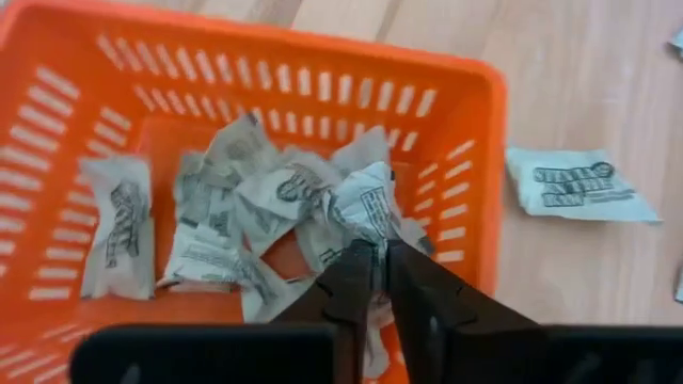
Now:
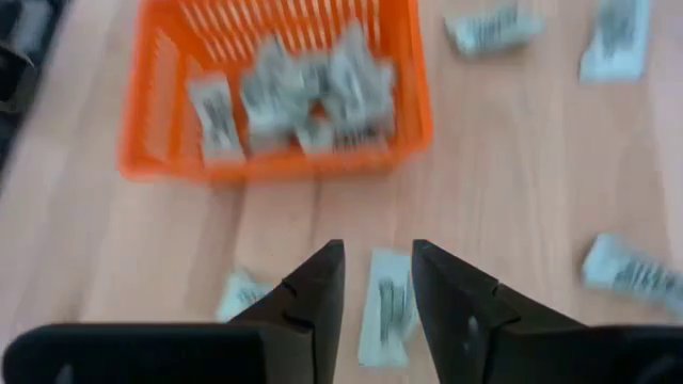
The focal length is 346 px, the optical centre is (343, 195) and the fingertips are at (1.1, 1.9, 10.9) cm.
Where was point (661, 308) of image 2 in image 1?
out of view
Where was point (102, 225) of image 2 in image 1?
out of view
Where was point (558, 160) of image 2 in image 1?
out of view
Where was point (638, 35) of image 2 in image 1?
out of view
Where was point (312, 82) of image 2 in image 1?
[291, 206]
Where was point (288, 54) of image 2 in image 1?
[268, 138]
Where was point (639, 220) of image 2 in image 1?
out of view
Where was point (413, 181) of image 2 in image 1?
out of view
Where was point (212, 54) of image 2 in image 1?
[148, 102]
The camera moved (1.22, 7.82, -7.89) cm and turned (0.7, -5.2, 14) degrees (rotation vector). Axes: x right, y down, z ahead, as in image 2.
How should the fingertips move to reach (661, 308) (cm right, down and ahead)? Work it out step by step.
Match in image 1: out of view, so can't triangulate
Depth ≈ 17.1 cm
Right of the camera ≈ 15.9 cm
Down from the camera ≈ 5.6 cm
From the fingertips = (right, down, depth) − fingertips = (15.9, 5.6, 17.1) − (1.1, 1.9, 10.9) = (14.8, 3.7, 6.2) cm
Would closing now pinch that exact spot? no
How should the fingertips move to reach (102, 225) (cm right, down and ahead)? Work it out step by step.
Match in image 1: out of view, so can't triangulate
Depth ≈ 22.6 cm
Right of the camera ≈ -15.9 cm
Down from the camera ≈ 2.0 cm
From the fingertips = (right, down, depth) − fingertips = (-15.9, 2.0, 22.6) − (1.1, 1.9, 10.9) = (-17.0, 0.1, 11.7) cm
Would closing now pinch that exact spot? no
